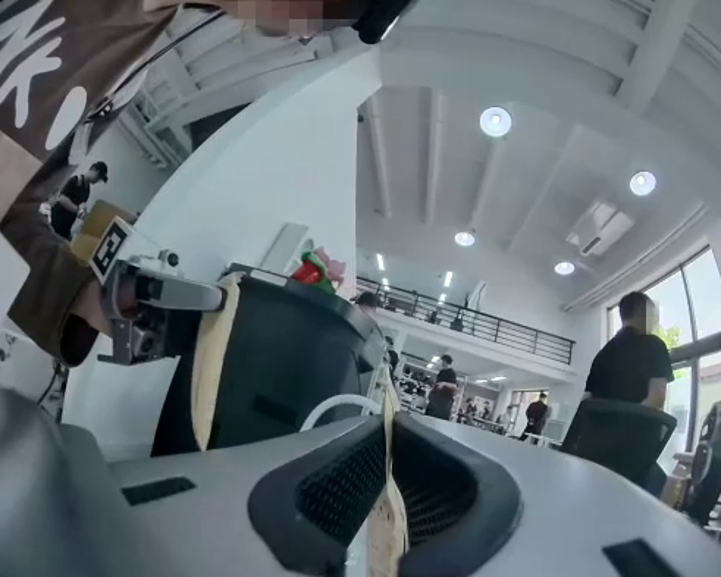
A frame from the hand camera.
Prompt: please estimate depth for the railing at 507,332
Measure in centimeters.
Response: 573.1 cm

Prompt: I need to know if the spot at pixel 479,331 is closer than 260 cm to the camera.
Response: no

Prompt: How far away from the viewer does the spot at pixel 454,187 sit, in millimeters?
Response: 5655 mm

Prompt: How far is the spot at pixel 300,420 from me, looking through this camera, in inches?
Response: 19.0 in

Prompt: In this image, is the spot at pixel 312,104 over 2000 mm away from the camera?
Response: no

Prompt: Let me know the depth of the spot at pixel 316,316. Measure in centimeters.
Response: 59.1 cm

